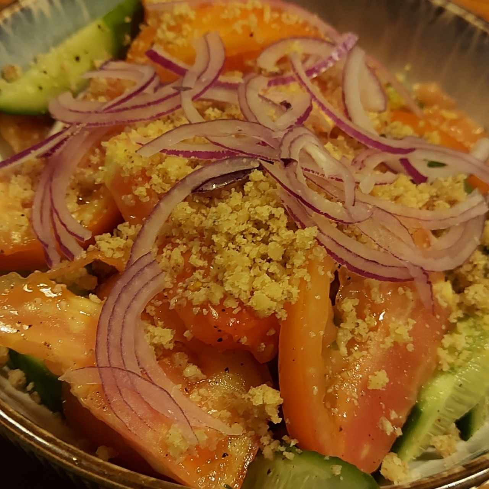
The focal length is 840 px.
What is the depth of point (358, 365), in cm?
24.7
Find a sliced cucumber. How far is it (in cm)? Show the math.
Location: (39, 379)
Edge pixels: (12, 349), (61, 407)
Apparent span = sqrt((61 - 12)^2 + (407 - 349)^2) = 76 px
True span ≈ 2.3 cm
Depth = focal length * true span / apparent span = 840 * 2.3 / 76 = 25.4 cm
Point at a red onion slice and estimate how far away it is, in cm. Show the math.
Location: (142, 350)
Edge pixels: (125, 287), (193, 424)
Apparent span = sqrt((193 - 125)^2 + (424 - 287)^2) = 153 px
True span ≈ 4.3 cm
Depth = focal length * true span / apparent span = 840 * 4.3 / 153 = 23.6 cm
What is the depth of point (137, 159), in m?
0.267
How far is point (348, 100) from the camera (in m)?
0.312
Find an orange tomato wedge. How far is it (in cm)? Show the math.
Location: (346, 380)
Edge pixels: (327, 454), (382, 282)
Apparent span = sqrt((382 - 327)^2 + (454 - 282)^2) = 181 px
True span ≈ 5.2 cm
Depth = focal length * true span / apparent span = 840 * 5.2 / 181 = 24.1 cm
